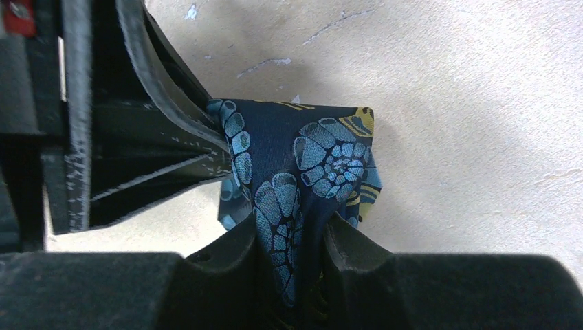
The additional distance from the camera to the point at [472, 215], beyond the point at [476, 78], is 2 centimetres.
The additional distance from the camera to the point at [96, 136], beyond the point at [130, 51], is 3 centimetres.
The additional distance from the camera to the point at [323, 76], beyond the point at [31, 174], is 7 centimetres.
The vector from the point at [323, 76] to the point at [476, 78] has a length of 7 centimetres.
